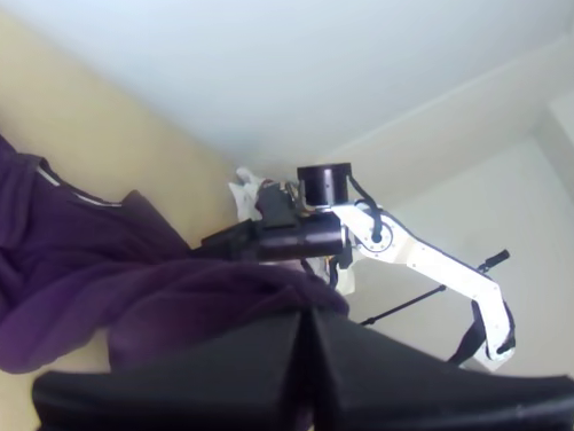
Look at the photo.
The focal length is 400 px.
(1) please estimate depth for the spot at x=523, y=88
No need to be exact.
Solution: Close to 55 in.
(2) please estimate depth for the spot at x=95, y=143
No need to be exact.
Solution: Close to 19 in.
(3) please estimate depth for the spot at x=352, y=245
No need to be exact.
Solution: Close to 20 in.
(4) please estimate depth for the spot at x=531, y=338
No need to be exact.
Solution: Close to 70 in.
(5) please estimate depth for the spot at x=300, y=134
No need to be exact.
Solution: Close to 45 in.
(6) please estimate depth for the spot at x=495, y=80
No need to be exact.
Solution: Close to 50 in.
